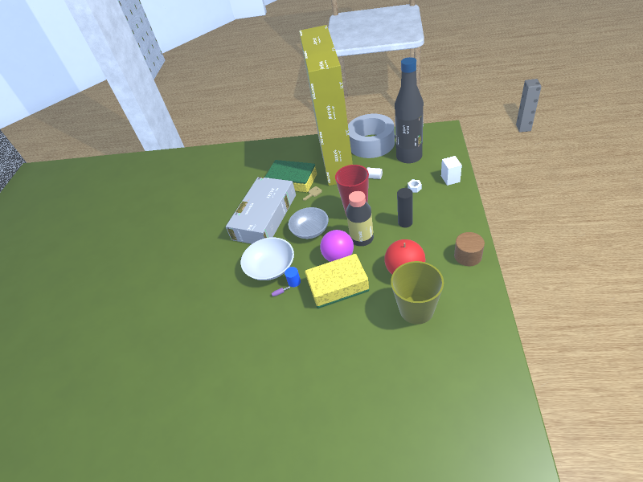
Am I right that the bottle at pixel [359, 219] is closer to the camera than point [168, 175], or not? Yes
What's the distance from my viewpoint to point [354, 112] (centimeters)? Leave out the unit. 246.9
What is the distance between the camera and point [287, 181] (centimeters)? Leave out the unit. 98.2
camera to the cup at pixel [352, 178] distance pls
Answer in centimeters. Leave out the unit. 91.4
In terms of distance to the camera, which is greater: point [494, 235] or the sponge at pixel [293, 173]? point [494, 235]
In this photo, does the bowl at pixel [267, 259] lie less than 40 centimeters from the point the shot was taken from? No
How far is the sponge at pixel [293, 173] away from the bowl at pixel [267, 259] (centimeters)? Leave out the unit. 23.0
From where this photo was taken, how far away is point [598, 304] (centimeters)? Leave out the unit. 148.4
